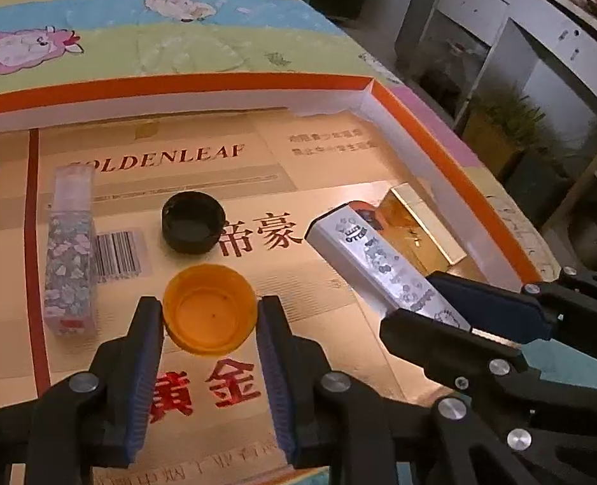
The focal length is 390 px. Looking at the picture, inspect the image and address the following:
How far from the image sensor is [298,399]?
81mm

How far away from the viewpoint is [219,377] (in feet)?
0.497

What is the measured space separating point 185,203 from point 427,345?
0.412ft

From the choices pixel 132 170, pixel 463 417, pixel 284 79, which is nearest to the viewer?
pixel 463 417

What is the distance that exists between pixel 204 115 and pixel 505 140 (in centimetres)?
121.3

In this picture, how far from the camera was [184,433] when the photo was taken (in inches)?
5.23

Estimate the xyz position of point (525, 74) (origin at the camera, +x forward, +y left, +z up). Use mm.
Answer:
(1255, -938, 609)

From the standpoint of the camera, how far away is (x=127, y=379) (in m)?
0.078

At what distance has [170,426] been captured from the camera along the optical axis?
0.133 m

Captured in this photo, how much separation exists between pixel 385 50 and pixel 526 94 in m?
0.909

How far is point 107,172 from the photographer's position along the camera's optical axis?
0.645 ft

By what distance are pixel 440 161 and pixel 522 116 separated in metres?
1.250

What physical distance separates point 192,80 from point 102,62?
112mm

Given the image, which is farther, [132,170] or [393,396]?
[132,170]

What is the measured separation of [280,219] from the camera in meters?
0.211

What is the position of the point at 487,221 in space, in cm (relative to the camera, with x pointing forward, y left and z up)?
(23.9, -12.7, 1.1)

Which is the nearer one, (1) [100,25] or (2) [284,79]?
(2) [284,79]

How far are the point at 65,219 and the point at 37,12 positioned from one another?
1.194ft

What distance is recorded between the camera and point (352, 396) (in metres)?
0.081

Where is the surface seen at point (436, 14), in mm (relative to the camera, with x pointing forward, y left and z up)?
(1257, -583, 839)

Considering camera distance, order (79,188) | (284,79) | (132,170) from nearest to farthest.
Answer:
(79,188) < (132,170) < (284,79)

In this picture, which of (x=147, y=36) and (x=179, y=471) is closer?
(x=179, y=471)

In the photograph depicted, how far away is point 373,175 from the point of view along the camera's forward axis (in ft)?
0.866
